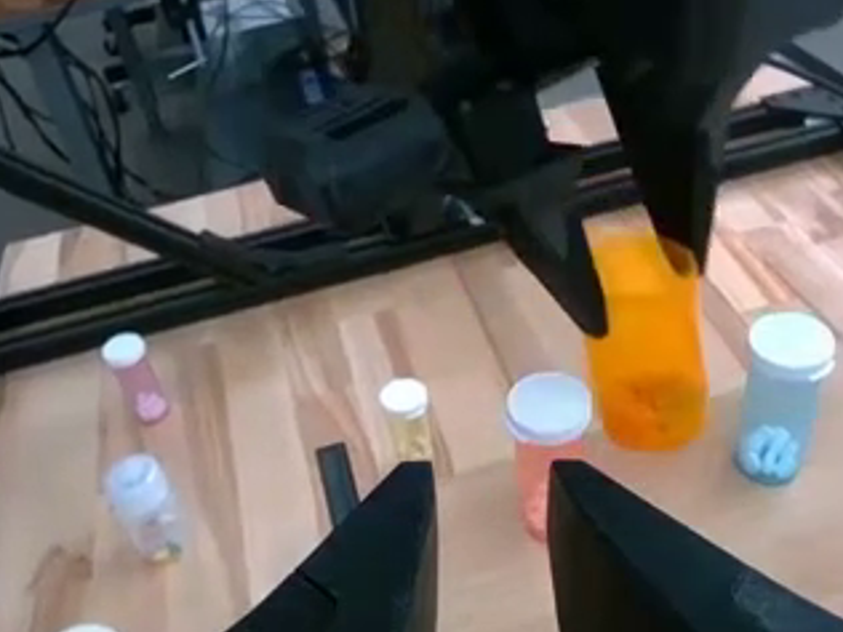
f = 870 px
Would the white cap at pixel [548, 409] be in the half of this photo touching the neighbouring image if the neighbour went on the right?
yes
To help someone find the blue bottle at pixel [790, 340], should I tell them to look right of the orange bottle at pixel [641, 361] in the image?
yes
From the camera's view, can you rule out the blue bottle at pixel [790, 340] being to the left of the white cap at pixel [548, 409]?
yes
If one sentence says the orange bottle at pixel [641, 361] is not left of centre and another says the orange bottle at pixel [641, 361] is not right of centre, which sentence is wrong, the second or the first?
the second
